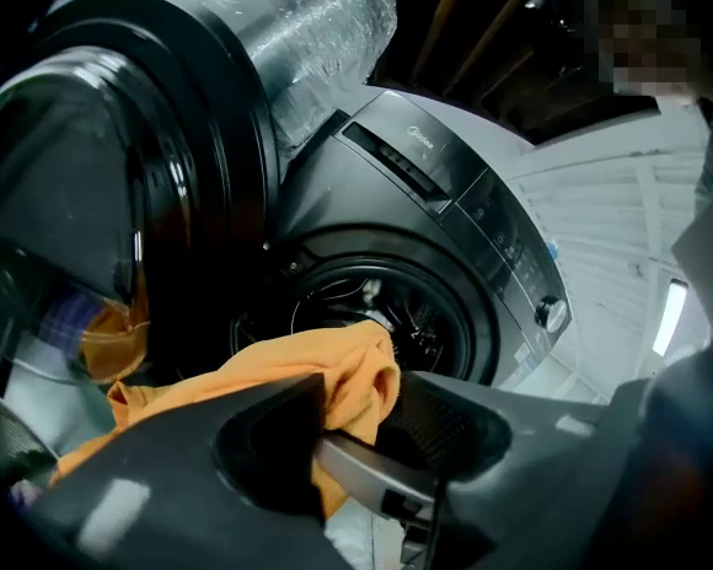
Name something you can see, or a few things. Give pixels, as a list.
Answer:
- foil-wrapped duct [323,26]

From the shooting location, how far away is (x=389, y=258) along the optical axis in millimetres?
258

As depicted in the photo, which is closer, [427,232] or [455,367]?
[427,232]

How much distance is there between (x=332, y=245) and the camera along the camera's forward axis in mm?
260

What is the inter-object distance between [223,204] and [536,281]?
1.467ft

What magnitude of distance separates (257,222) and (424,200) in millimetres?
210

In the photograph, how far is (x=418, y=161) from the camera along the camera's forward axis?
0.221 meters

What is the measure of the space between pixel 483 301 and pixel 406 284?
0.128 metres

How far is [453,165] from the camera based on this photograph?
0.216 m

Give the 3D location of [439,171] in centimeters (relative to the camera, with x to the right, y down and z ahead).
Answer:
(11.4, -15.8, 22.0)

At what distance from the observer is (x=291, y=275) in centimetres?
28.0

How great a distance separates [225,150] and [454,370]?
43.5 centimetres

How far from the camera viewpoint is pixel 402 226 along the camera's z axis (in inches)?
9.31

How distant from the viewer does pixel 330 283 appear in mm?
281

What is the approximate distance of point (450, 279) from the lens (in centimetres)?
25.5

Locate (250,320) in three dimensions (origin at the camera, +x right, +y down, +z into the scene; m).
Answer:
(-0.191, 0.063, 0.307)

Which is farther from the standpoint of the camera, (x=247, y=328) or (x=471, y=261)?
(x=247, y=328)
